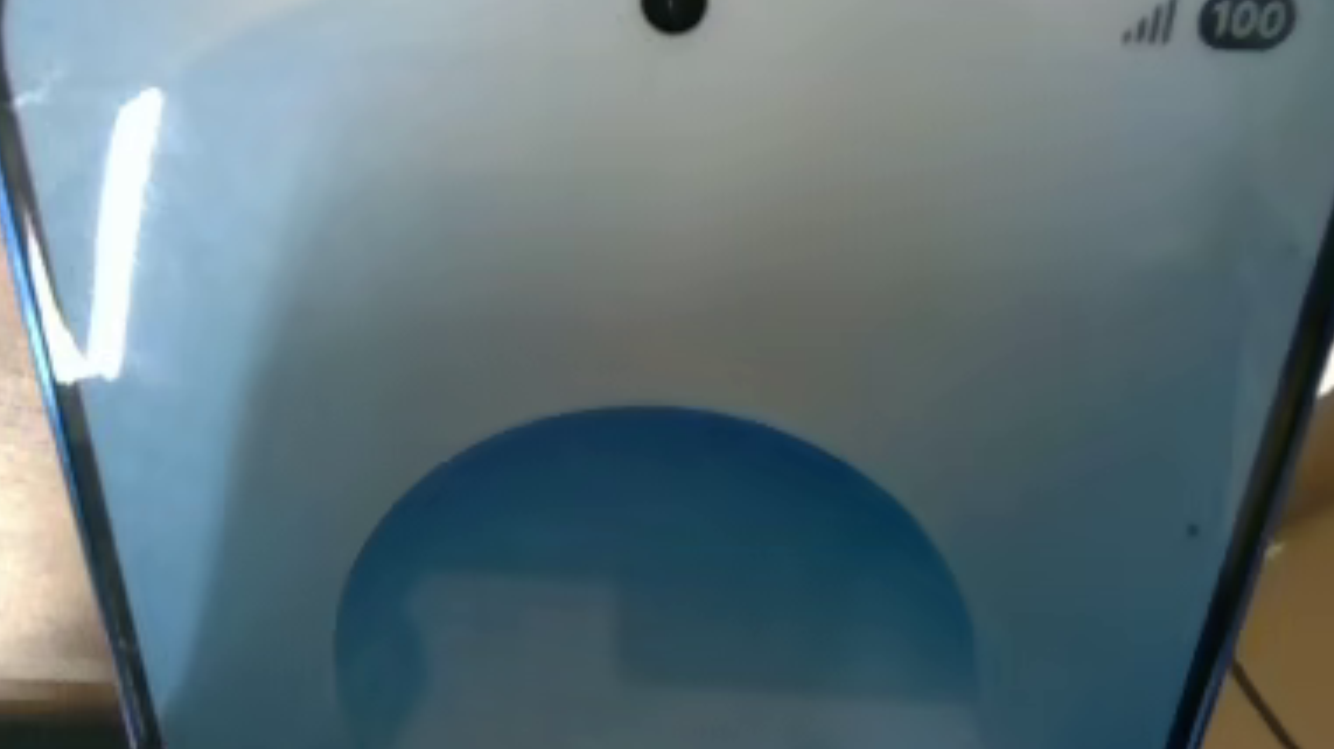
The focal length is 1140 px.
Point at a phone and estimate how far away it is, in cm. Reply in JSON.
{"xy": [684, 264], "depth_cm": 6.4}
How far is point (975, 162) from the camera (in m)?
0.061
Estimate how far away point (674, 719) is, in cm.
8.0
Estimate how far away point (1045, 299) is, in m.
0.064
